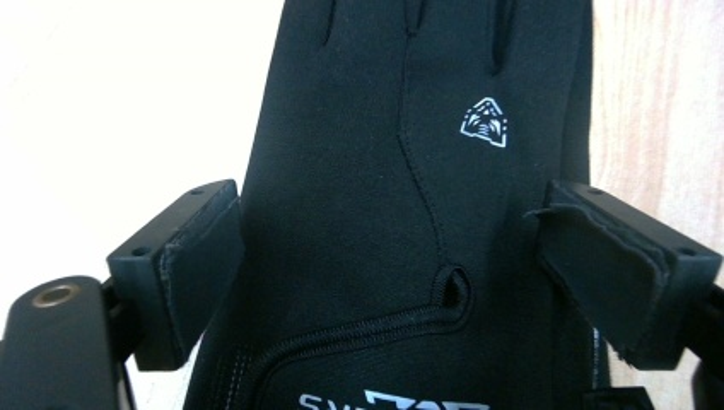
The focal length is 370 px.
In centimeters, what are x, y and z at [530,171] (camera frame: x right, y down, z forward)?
(5.1, -1.0, 11.2)

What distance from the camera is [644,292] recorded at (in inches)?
2.57

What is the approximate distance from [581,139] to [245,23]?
128mm

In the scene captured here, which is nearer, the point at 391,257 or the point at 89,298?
the point at 89,298

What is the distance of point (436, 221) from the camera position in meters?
0.10

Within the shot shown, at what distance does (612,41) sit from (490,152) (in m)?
0.08

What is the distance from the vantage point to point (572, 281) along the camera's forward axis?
0.281 feet

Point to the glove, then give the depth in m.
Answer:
(402, 212), 0.103 m

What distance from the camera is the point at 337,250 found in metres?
0.10

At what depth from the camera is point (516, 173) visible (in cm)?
11.0

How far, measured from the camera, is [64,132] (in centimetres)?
12.2

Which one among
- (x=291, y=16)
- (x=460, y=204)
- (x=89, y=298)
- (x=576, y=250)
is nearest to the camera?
(x=89, y=298)

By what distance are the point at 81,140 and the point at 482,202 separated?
0.427 feet

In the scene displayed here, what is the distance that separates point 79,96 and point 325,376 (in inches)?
4.90

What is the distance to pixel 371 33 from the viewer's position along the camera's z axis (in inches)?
4.77

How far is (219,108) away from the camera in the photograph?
12.7 cm

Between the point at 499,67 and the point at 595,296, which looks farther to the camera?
the point at 499,67

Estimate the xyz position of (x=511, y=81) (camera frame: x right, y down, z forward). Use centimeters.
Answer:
(5.0, -4.1, 12.1)
